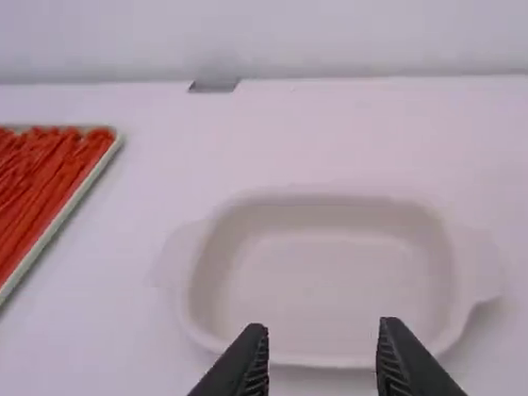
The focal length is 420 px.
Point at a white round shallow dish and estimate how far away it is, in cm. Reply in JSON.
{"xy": [312, 265], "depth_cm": 33.4}
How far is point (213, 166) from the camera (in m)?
0.438
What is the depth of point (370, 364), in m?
0.239
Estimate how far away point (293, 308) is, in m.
0.308
